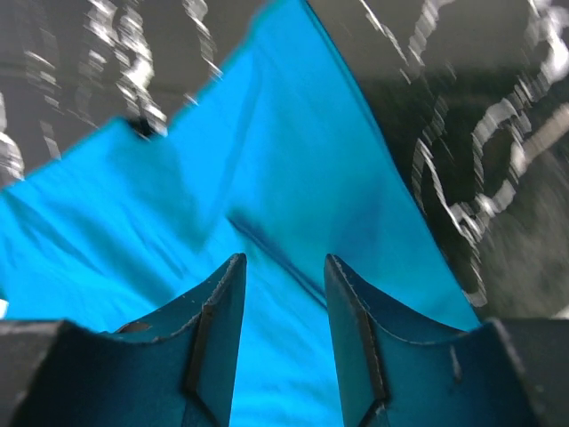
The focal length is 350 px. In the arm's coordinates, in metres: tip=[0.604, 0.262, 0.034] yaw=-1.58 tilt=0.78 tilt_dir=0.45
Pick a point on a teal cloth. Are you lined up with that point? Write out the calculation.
Teal cloth: pixel (273, 171)
Spot straight below the gripper: (298, 252)
Error right in the image ≈ -0.012 m
Error up in the image ≈ 0.038 m
Image right, in the arm's axes = (cos(yaw), sin(yaw)) = (cos(-1.58), sin(-1.58)) = (-0.009, -1.000)
Image up, in the arm's axes = (-sin(yaw), cos(yaw)) = (1.000, -0.009)
Move = error right × image right + error up × image up = -0.012 × (-0.009, -1.000) + 0.038 × (1.000, -0.009) = (0.038, 0.012) m
New position = tip + move = (0.604, 0.262) + (0.038, 0.012) = (0.642, 0.274) m
Distance to move = √(0.038² + 0.012²) = 0.040 m
Lined up (within 0.02 m)? 0.040 ≥ 0.02, so no
